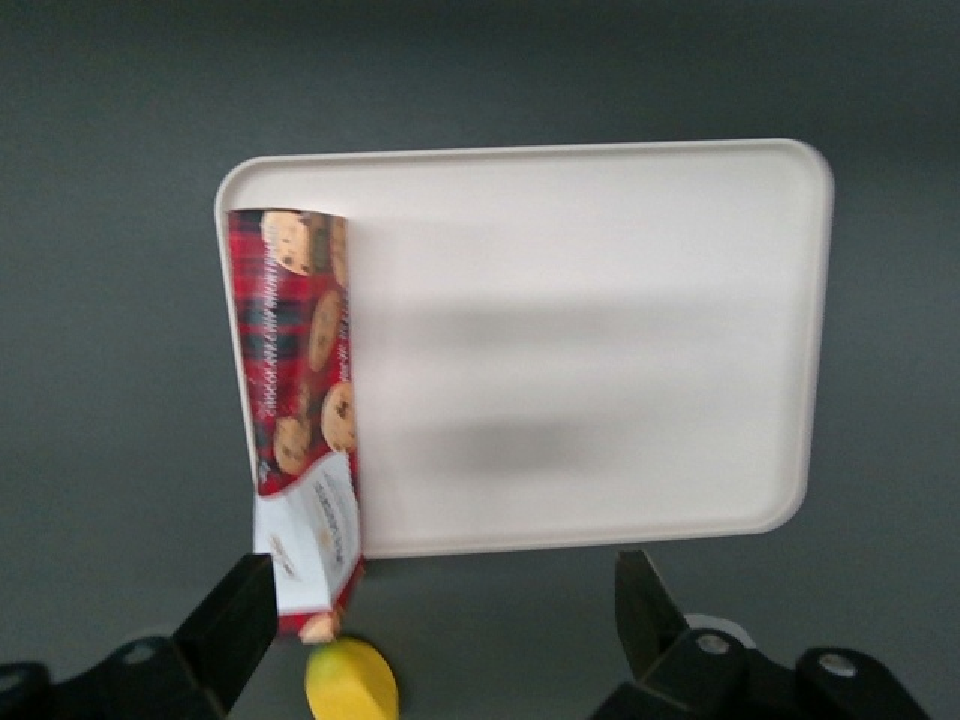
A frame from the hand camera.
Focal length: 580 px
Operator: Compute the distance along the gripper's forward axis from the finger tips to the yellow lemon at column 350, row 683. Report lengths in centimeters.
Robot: 20.8 centimeters more.
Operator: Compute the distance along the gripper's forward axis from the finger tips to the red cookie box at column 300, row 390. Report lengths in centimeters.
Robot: 14.7 centimeters more.
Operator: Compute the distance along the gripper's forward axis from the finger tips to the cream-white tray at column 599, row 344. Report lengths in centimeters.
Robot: 22.7 centimeters more.
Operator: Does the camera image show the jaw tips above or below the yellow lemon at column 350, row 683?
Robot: In the camera image, the jaw tips are above the yellow lemon at column 350, row 683.
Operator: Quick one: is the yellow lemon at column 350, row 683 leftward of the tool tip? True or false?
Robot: true
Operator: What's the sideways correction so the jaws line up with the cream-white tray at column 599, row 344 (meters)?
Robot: 0.089 meters right, roughly.
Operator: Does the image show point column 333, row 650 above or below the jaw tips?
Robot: In the image, point column 333, row 650 is below the jaw tips.
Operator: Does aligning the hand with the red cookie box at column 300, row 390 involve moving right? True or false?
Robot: false
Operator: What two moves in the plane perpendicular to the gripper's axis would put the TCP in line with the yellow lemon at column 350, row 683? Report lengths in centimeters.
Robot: Move the gripper 8.0 centimeters left and 20.4 centimeters down.
